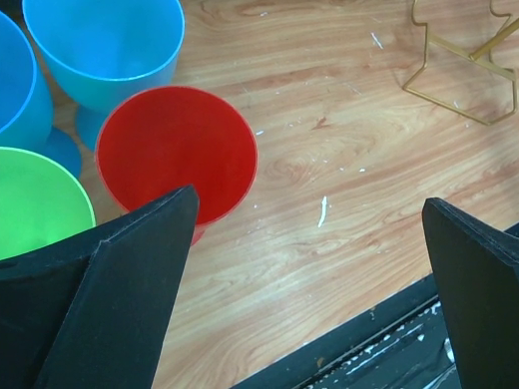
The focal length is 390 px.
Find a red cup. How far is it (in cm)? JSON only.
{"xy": [170, 139], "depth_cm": 26.3}
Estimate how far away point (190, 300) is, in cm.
33.8
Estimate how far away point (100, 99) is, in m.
0.226
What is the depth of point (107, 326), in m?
0.086
